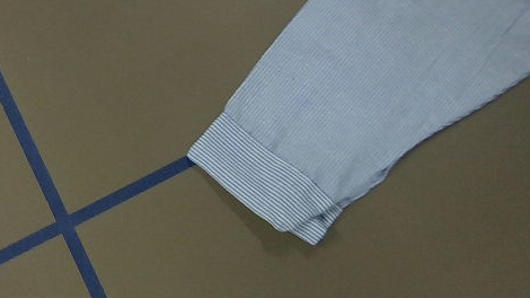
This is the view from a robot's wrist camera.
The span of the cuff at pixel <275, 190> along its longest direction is 0.113 m.
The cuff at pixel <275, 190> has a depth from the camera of 0.378 m.
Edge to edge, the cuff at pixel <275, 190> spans 0.043 m.
